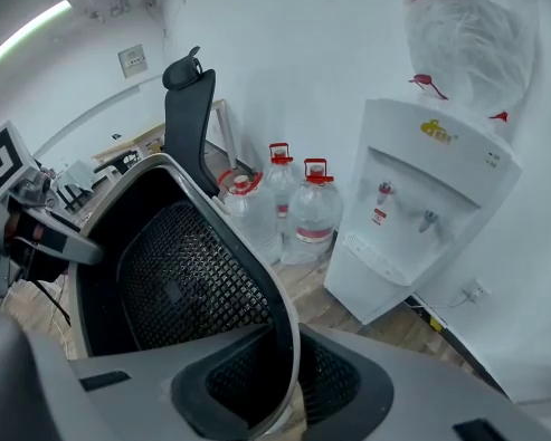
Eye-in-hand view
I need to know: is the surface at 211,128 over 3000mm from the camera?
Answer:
No
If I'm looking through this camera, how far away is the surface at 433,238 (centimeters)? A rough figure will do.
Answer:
28
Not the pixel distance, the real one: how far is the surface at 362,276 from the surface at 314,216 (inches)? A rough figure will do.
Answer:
14
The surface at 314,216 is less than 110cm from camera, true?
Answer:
Yes
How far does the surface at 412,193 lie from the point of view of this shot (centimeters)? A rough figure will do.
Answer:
28
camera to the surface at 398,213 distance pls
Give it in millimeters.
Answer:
337
